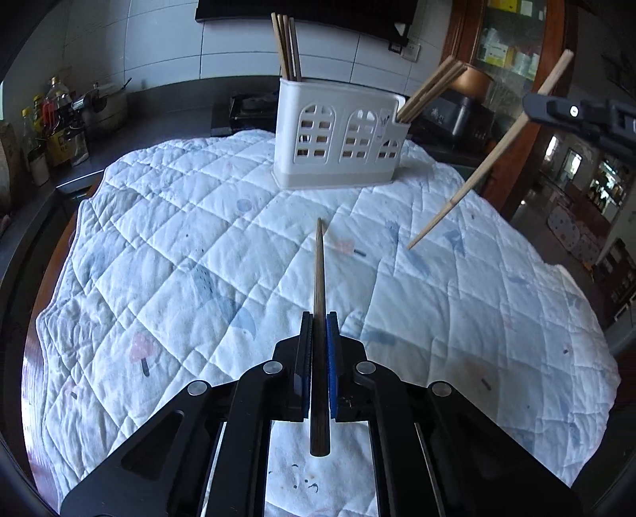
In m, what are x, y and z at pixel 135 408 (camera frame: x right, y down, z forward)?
(-0.128, 0.104, 0.108)

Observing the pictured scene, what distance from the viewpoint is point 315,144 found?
283mm

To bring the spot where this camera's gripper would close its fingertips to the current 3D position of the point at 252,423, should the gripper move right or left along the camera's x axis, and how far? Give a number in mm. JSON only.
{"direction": "left", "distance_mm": 18}

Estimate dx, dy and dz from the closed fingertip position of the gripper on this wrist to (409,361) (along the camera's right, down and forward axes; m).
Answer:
(0.070, 0.047, 0.041)

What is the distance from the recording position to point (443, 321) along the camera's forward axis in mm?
203

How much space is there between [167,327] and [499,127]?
1.381 metres

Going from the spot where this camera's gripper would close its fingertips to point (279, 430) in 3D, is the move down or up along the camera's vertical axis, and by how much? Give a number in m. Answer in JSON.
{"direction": "down", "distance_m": 0.074}

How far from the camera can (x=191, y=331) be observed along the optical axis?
162 mm

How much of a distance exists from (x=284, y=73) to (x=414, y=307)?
301mm

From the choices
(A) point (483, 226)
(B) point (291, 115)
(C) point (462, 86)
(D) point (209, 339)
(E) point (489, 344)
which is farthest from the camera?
(C) point (462, 86)

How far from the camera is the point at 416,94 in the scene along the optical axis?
24.6 cm

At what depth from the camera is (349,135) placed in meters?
0.287

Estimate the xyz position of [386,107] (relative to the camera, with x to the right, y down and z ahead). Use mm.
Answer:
(87, -197, 271)

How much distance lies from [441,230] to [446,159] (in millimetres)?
598

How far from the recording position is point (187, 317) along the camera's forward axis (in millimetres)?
169

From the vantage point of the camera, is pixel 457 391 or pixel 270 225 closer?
pixel 457 391

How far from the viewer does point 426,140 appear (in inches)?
30.80

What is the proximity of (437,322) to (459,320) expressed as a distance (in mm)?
29

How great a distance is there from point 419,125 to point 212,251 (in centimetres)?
109.7

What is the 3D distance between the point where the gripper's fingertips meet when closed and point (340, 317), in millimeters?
66

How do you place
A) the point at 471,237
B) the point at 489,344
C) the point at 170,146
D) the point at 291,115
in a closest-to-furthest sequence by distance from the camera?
the point at 489,344 < the point at 291,115 < the point at 471,237 < the point at 170,146

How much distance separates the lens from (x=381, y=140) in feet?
1.021

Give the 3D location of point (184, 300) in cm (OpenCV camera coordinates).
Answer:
(-11.2, 3.6, 17.8)

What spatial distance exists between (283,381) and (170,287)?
0.160 m

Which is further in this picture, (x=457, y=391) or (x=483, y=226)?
(x=483, y=226)

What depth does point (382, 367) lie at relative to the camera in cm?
7.8

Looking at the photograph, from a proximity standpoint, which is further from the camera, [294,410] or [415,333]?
[415,333]
